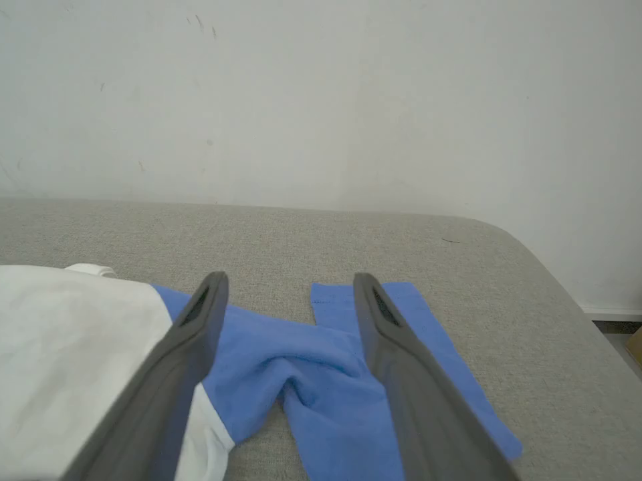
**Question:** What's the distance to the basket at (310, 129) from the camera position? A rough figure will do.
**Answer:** basket not found

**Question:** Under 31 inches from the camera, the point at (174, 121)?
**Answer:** yes

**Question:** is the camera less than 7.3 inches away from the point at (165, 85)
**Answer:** no

